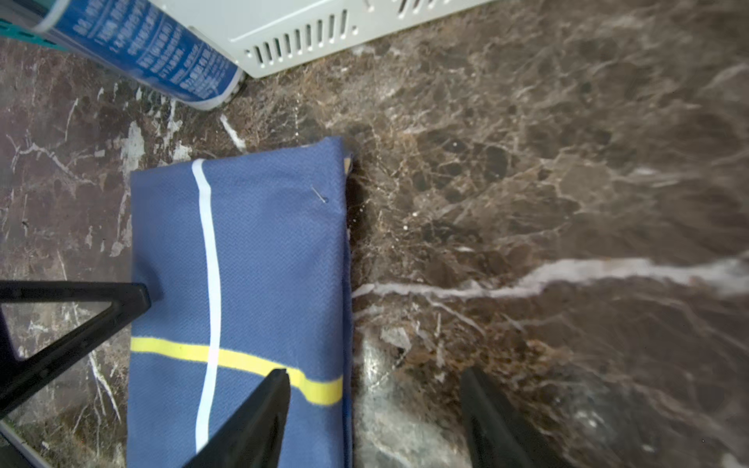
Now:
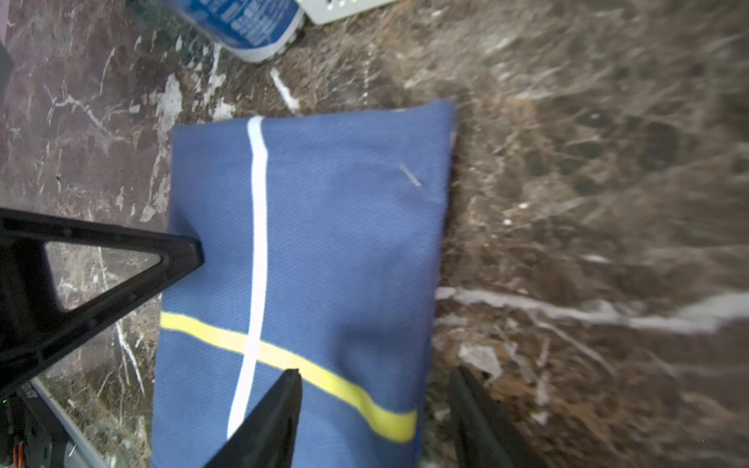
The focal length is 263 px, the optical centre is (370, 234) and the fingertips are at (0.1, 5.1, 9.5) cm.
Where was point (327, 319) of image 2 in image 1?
[270, 319]
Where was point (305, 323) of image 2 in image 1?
[255, 325]
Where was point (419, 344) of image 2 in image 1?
[335, 324]
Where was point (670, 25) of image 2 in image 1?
[494, 79]
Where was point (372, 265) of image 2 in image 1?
[298, 267]
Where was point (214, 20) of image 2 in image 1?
[165, 82]
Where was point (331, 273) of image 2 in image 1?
[270, 280]
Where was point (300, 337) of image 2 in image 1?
[252, 339]
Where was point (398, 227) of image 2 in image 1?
[313, 235]
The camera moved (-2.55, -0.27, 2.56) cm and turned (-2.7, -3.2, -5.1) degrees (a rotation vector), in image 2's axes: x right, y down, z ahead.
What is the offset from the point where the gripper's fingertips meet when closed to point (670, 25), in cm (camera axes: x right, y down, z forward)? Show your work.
Match in image 1: (494, 79)
Lens distortion: small
Corrected for the turn = (494, 79) rotated by (2.7, 3.2, 5.1) degrees = (531, 70)
Shift in x = 531 − 670 = -139 px
Pixels from centre = 531 − 370 = 161 px
Depth = (focal length × move right − pixels from centre × move ahead) / shift = (263 × (-2.55) − 161 × 2.56) / (-139) = (-670.65 − 412.16) / (-139) = -1082.81 / (-139) = 7.8 cm
Right of the camera ≈ 8.9 cm
Down from the camera ≈ -5.8 cm
Offset = (right, down, depth) − fingertips = (8.9, -5.8, 7.8) − (0.1, 5.1, 9.5) = (8.8, -10.9, -1.7) cm
Between the fingers? no
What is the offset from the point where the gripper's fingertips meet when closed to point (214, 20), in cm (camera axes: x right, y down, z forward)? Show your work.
Match in image 1: (165, 82)
Lens distortion: small
Corrected for the turn = (165, 82) rotated by (2.7, 3.2, 5.1) degrees = (196, 54)
Shift in y = 54 − 20 = 34 px
Pixels from centre = 54 − 234 = -180 px
Depth = (focal length × move down − pixels from centre × move ahead) / shift = (263 × (-0.27) − (-180) × 2.56) / 34 = (-71.01 − (-460.8)) / 34 = 389.79 / 34 = 11.5 cm
Right of the camera ≈ -6.9 cm
Down from the camera ≈ -8.8 cm
Offset = (right, down, depth) − fingertips = (-6.9, -8.8, 11.5) − (0.1, 5.1, 9.5) = (-7.0, -13.9, 2.0) cm
Between the fingers? no
